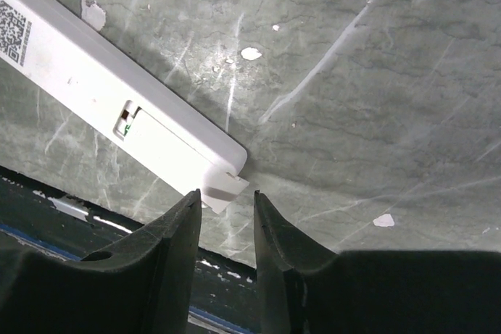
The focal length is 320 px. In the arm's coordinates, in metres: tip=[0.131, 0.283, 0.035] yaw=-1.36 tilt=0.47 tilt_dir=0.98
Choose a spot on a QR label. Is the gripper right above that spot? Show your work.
QR label: at (3, 27)
Spot straight below the gripper: (234, 184)
Error right in the picture: about -0.115 m
Error up in the picture: about 0.070 m
Picture right, in the arm's axes = (cos(yaw), sin(yaw)) = (cos(-1.36), sin(-1.36)) = (0.209, -0.978)
Picture up, in the arm's axes = (-sin(yaw), cos(yaw)) = (0.978, 0.209)
Move = error right * picture right + error up * picture up = -0.115 * (0.209, -0.978) + 0.070 * (0.978, 0.209) = (0.044, 0.127) m
New position = tip + move = (0.131, 0.283) + (0.044, 0.127) = (0.175, 0.410) m
Distance to move = sqrt(0.044^2 + 0.127^2) = 0.134 m
Lined up (within 0.02 m)? 0.134 >= 0.02, so no
